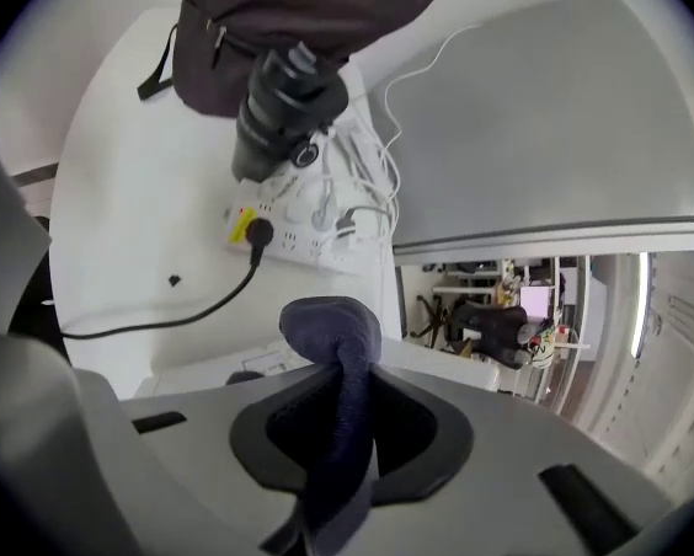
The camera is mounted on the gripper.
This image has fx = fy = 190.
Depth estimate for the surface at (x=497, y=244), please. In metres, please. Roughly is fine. About 0.32 metres.
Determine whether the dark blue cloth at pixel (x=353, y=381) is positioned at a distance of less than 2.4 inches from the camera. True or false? False.
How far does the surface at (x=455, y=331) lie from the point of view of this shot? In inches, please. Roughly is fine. The camera is 61 inches from the surface at (x=455, y=331).
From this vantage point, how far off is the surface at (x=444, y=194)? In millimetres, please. 378 millimetres, roughly.
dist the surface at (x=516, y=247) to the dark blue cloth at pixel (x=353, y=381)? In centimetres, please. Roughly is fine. roughly 40 centimetres
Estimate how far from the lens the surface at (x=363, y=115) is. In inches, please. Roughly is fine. 14 inches or so.
